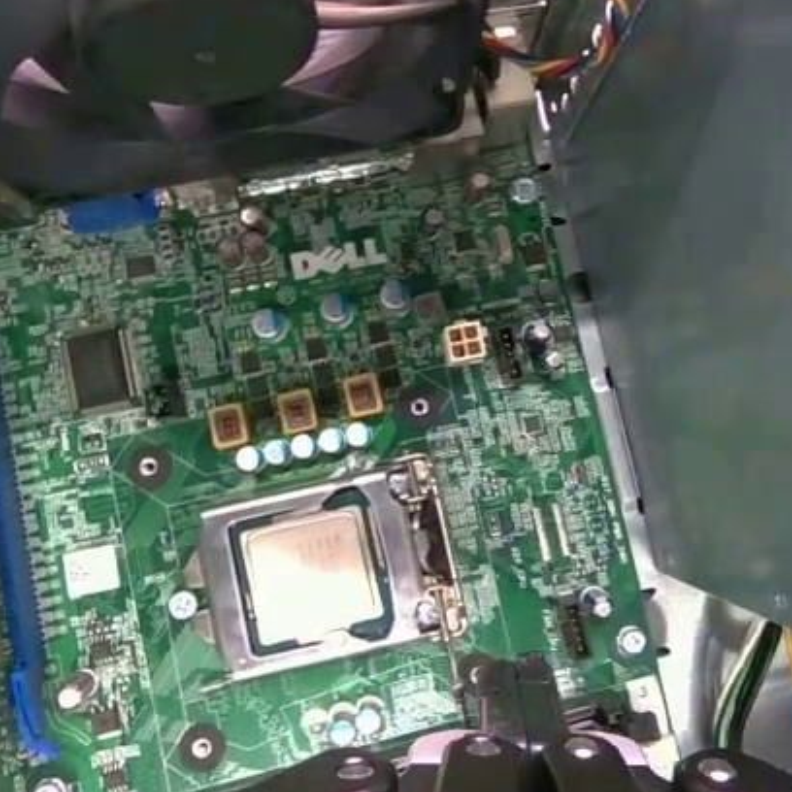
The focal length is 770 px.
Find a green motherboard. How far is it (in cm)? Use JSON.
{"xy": [305, 453], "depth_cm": 20.5}
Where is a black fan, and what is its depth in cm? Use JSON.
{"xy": [103, 41], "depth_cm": 11.5}
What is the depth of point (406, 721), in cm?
20.6
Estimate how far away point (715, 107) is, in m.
0.137
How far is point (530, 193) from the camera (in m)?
0.226
